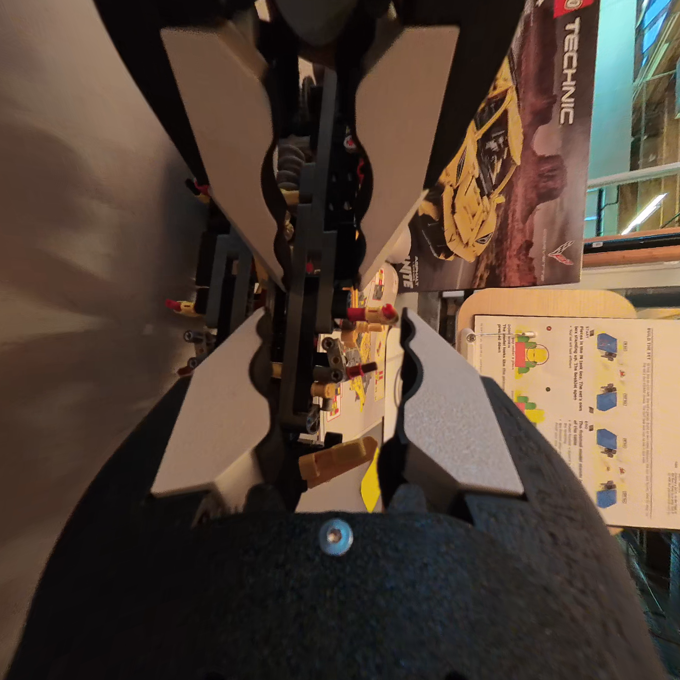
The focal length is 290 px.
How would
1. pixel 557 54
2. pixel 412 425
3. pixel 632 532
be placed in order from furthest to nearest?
1. pixel 632 532
2. pixel 557 54
3. pixel 412 425

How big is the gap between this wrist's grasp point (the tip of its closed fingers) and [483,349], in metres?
0.338

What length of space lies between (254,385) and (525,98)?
53.2 centimetres

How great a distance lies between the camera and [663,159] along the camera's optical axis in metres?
3.311

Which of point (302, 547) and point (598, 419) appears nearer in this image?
point (302, 547)

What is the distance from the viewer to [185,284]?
0.186 meters

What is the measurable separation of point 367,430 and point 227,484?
15.34 inches

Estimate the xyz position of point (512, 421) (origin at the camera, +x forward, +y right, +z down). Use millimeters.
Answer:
(75, 46, 22)

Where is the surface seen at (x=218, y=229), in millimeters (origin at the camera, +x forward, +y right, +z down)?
(164, -70, -63)

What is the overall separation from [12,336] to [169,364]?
0.068 m

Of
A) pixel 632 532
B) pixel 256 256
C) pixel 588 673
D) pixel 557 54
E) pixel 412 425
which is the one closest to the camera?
pixel 588 673

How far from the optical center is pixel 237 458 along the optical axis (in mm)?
66

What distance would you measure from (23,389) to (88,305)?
1.75 inches

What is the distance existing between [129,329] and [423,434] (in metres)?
0.167

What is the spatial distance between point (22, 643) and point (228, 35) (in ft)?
0.416

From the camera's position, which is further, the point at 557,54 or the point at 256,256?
the point at 557,54

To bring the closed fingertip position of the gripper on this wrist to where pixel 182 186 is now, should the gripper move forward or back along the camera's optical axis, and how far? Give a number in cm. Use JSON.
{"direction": "forward", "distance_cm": 3.0}

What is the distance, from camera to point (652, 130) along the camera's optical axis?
339.6cm

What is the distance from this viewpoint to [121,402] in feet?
0.514

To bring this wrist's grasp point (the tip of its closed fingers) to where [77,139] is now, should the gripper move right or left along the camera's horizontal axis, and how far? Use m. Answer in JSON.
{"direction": "left", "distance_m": 0.126}

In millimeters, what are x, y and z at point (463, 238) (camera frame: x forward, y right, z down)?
(449, 194, -160)

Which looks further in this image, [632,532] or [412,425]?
[632,532]

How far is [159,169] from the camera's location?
0.170 m

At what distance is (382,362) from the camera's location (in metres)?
0.471

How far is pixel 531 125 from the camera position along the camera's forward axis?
0.389 metres

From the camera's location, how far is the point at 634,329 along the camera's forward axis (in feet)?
1.292

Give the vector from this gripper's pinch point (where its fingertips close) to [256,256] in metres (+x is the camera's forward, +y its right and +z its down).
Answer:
(-0.023, -0.037, -0.022)
